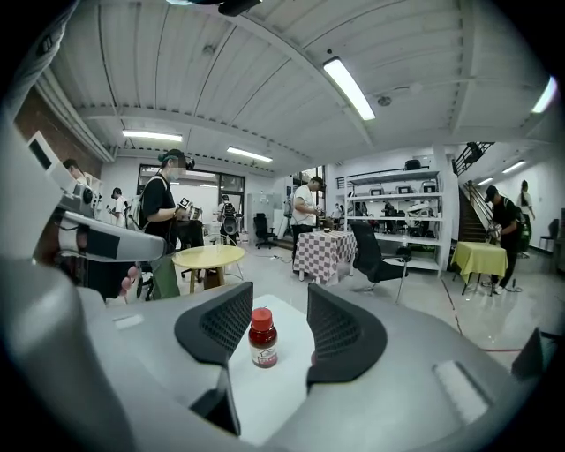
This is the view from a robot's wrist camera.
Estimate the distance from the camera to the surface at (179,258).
approx. 0.87 m
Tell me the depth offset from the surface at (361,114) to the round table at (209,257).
approx. -0.52 m
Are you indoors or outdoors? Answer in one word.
Indoors
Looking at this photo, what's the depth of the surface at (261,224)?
approx. 4.40 m
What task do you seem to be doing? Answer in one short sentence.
I seem to be reaching to grasp a small bottle on a white surface.
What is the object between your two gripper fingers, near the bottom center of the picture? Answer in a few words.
A small bottle with a red cap
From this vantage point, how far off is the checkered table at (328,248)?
approx. 1.63 m
